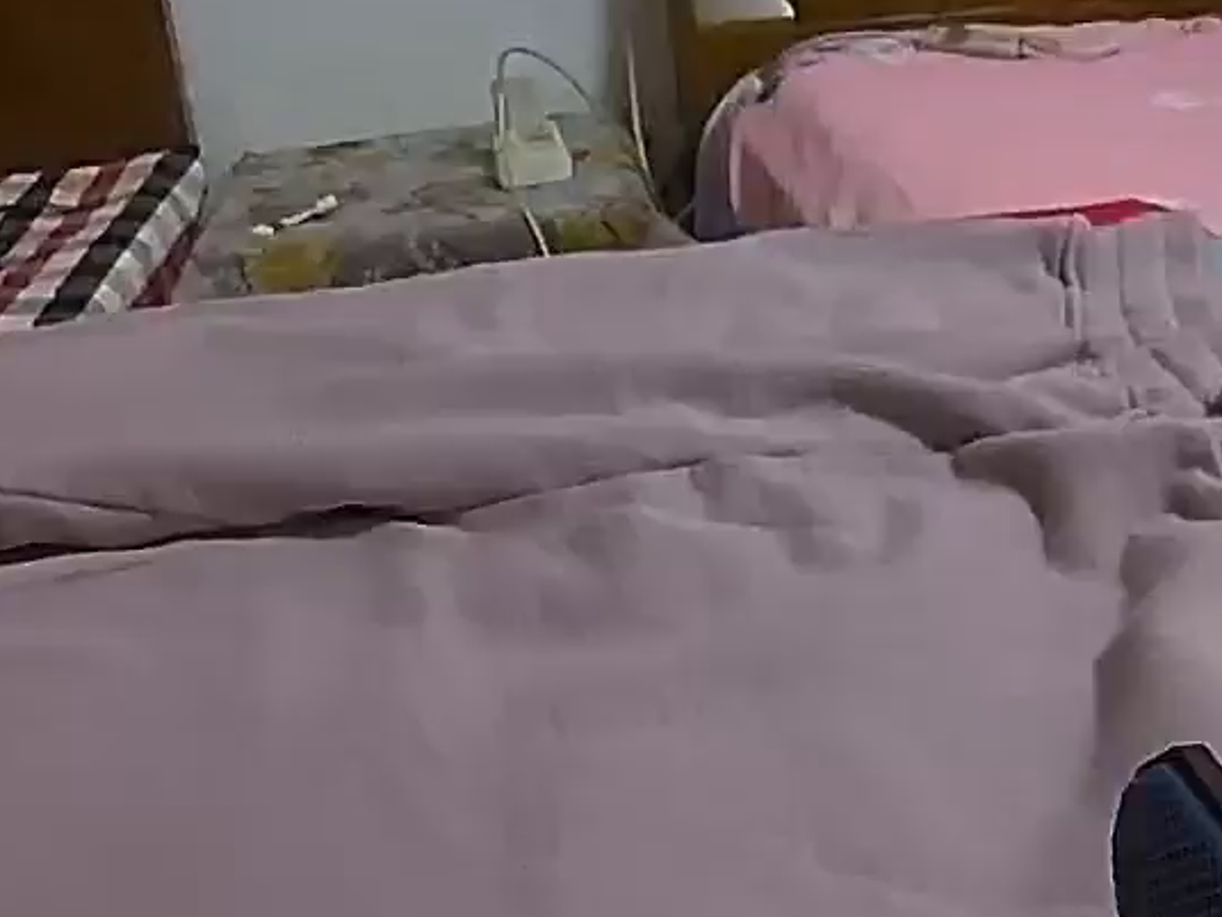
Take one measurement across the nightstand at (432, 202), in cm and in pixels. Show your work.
Actual size ~ 48.0 cm
Edges: (200, 232), (644, 175)
Size in pixels = sqrt((644 - 200)**2 + (232 - 175)**2) = 448 px
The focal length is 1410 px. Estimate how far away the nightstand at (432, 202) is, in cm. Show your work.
Distance from the camera = focal length * actual size / size in pixels = 1410 * 48.0 / 448 = 151.1 cm
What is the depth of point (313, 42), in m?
1.710
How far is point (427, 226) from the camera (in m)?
1.411
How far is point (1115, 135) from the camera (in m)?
1.079
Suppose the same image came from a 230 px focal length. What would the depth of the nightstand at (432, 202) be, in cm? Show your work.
Distance from the camera = focal length * actual size / size in pixels = 230 * 48.0 / 448 = 24.6 cm
